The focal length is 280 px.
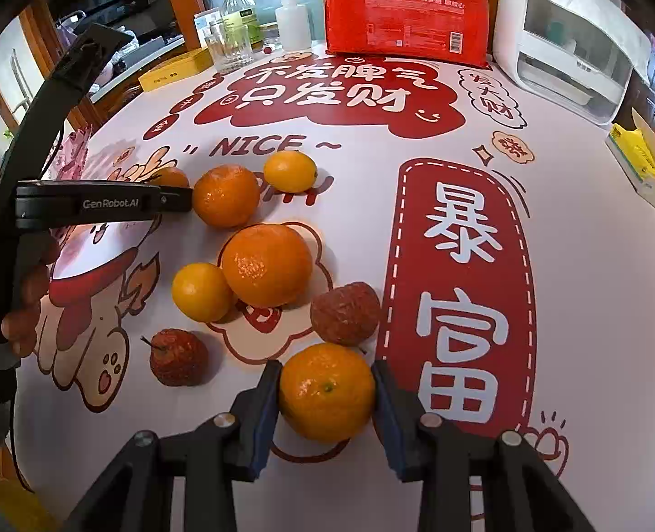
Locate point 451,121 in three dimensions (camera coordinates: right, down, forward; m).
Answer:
(0.127, -0.154, 0.241)

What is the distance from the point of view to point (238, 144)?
24.2 centimetres

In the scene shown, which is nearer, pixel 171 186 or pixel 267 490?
pixel 267 490

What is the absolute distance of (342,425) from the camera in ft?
0.280

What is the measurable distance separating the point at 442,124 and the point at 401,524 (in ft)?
1.028

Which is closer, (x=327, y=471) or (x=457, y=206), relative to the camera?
(x=327, y=471)

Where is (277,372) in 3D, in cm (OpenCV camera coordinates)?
(-1.9, 4.1, 10.2)

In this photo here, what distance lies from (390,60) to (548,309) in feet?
1.430

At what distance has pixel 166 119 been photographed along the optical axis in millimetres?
323

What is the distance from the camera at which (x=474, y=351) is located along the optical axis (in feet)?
0.412

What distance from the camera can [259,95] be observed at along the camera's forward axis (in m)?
0.306

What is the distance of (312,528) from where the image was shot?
86 millimetres

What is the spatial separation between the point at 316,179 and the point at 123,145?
0.348 m

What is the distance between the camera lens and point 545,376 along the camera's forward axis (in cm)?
11.2

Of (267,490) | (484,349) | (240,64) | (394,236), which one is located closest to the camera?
(267,490)

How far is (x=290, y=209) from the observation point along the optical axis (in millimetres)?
187

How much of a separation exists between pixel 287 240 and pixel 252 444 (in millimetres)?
92

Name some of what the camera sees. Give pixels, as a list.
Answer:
- printed tablecloth (599, 277)
